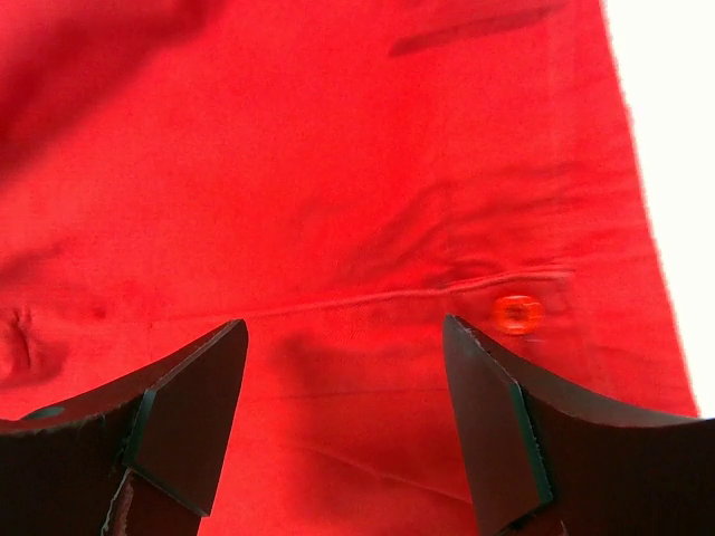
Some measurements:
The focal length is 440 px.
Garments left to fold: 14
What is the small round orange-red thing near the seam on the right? It looks like a button on the red cloth.
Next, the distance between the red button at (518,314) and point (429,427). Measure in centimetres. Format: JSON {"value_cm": 5}
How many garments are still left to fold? 14 garments
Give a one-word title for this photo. Fabric
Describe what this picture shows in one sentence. Two dark gripper fingers reach over a piece of bright red cloth with a stitched seam and a button, with a white area at the right.
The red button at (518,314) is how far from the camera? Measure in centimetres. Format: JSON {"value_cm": 15}
